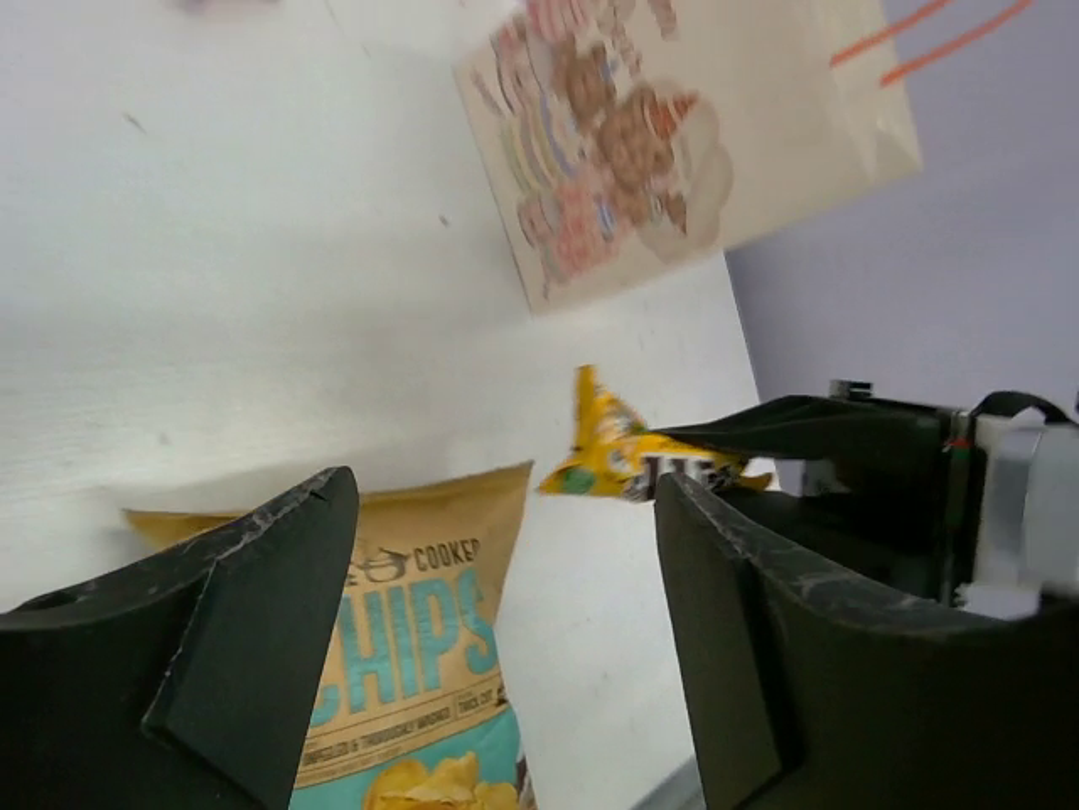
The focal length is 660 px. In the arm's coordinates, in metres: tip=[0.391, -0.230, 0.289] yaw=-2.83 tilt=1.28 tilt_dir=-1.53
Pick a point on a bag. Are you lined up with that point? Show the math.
Bag: pixel (658, 134)
Going straight down, the gripper lands at: (174, 551)
Gap right in the image: about 0.195 m
Gap up in the image: about 0.256 m
Image right, in the arm's axes = (cos(yaw), sin(yaw)) = (cos(-2.83), sin(-2.83)) = (-0.952, -0.307)
Image up, in the arm's axes = (-sin(yaw), cos(yaw)) = (0.307, -0.952)
Move = gap right * image right + gap up * image up = 0.195 * (-0.952, -0.307) + 0.256 * (0.307, -0.952) = (-0.107, -0.304) m
Target = tip + move = (0.391, -0.230) + (-0.107, -0.304) = (0.284, -0.534) m
Length of the move = sqrt((-0.107)^2 + (-0.304)^2) = 0.322 m
Lined up (within 0.02 m)? 0.322 >= 0.02, so no
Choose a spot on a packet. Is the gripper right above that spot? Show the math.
Packet: pixel (413, 729)
Going straight down, the gripper lands at: (174, 551)
Gap right in the image: about 0.098 m
Gap up in the image: about -0.084 m
Image right, in the arm's axes = (cos(yaw), sin(yaw)) = (cos(-2.83), sin(-2.83)) = (-0.952, -0.307)
Image up, in the arm's axes = (-sin(yaw), cos(yaw)) = (0.307, -0.952)
Move = gap right * image right + gap up * image up = 0.098 * (-0.952, -0.307) + (-0.084) * (0.307, -0.952) = (-0.119, 0.050) m
Target = tip + move = (0.391, -0.230) + (-0.119, 0.050) = (0.272, -0.180) m
Length of the move = sqrt((-0.119)^2 + 0.050^2) = 0.129 m
Lined up (within 0.02 m)? 0.129 >= 0.02, so no
